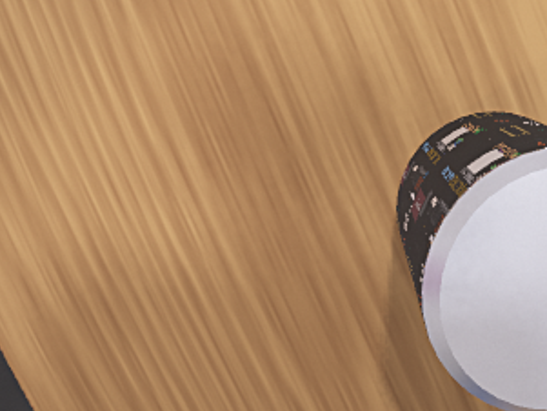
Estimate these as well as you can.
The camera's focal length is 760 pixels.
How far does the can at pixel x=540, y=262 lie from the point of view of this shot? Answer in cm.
Around 17.8 centimeters.
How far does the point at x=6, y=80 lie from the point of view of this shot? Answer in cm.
Around 29.5 centimeters.
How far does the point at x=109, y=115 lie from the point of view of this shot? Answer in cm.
Around 29.3 centimeters.
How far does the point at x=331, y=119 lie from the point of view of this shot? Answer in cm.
Around 28.5 centimeters.
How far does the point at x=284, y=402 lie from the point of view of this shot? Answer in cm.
Around 31.2 centimeters.
